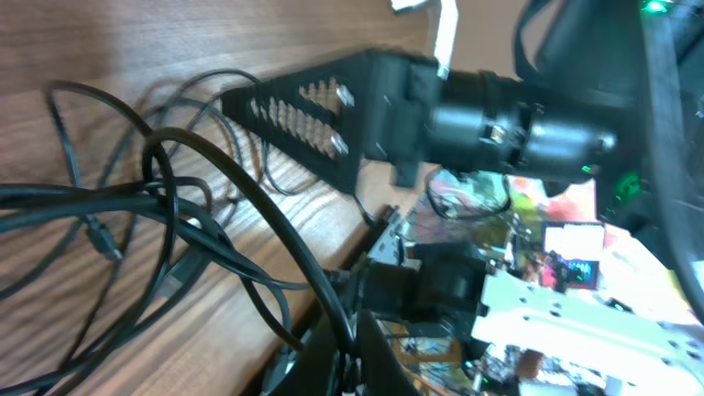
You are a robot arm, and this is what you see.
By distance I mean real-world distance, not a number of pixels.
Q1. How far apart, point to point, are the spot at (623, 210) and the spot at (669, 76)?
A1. 2.7 in

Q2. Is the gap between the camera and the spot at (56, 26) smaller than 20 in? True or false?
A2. True

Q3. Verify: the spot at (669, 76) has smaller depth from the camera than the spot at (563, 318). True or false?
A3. True

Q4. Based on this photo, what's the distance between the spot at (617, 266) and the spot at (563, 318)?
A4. 90.7 in

